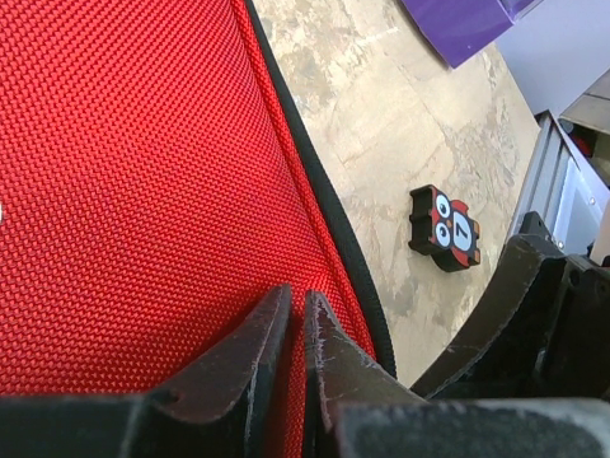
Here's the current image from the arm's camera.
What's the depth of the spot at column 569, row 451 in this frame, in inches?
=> 1.2 inches
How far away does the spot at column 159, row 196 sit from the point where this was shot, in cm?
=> 12.3 centimeters
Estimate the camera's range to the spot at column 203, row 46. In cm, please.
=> 14.1 centimeters
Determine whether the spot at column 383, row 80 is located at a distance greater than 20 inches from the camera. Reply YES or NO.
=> NO
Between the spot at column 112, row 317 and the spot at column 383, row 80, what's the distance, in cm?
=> 32.2 centimeters
